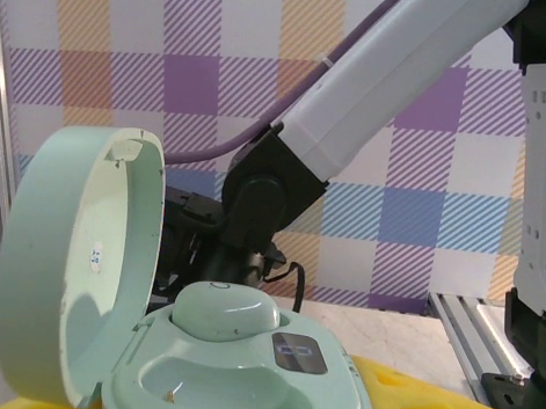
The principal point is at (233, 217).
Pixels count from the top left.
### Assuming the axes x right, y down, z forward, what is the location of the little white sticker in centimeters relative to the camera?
(-2.4, 0.6, 8.1)

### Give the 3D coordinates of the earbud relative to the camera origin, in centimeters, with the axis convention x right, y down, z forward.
(-0.3, 1.7, 8.0)

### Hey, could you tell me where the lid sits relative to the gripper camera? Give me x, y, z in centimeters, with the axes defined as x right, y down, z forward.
(-2.2, 1.1, 5.2)

